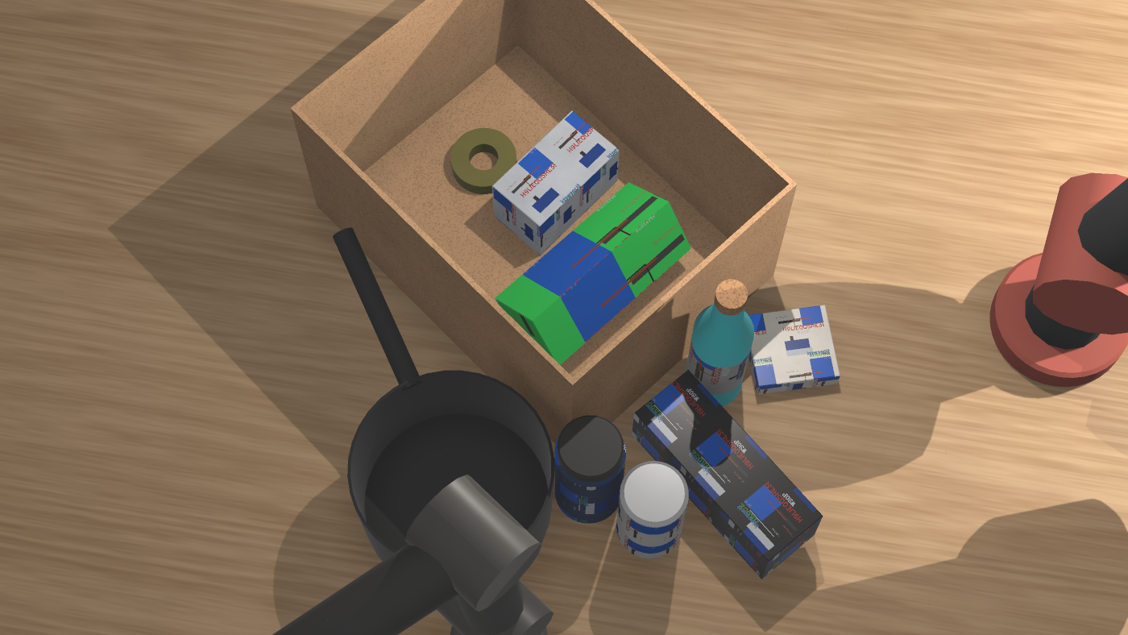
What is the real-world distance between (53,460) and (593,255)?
1.949 ft

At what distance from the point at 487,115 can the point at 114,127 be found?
0.413 meters

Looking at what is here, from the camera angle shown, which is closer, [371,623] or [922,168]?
[371,623]

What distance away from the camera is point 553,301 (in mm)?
1917

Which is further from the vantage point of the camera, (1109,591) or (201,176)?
(201,176)

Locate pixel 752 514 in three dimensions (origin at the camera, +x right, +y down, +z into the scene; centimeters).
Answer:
(18.4, 19.3, 186.1)

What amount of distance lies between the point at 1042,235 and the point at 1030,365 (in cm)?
16.9

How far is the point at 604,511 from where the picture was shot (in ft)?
6.222

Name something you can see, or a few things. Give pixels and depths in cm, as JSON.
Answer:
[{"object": "box", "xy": [726, 474], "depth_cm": 187.7}]

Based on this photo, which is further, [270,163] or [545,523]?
[270,163]

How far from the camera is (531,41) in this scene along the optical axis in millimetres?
2099

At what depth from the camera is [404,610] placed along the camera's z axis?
4.862 ft

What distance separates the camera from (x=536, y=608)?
5.626 ft

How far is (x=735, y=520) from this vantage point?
1.859m

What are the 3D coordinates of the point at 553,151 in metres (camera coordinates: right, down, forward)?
(-0.011, -0.175, 2.003)

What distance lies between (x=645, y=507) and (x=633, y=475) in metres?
0.034

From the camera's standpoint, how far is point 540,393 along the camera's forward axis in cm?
186.7

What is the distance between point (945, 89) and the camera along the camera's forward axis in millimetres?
2122
